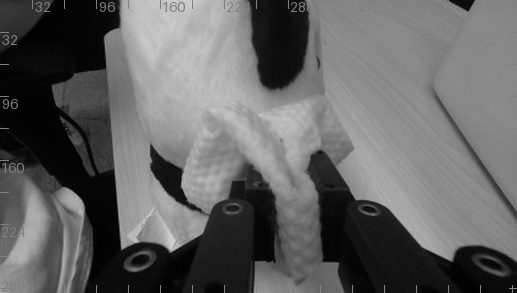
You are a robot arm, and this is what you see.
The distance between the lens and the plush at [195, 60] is 11.5 cm.
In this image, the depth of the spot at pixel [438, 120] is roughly 32.0 cm.
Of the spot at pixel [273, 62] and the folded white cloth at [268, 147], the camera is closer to the folded white cloth at [268, 147].
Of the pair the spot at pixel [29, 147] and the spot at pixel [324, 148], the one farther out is the spot at pixel [29, 147].
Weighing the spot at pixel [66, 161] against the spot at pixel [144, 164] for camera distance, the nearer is the spot at pixel [144, 164].
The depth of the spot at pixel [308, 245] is 7.8 cm.
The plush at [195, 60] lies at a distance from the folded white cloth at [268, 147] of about 5.8 cm.
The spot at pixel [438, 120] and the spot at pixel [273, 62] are 29.4 cm apart.
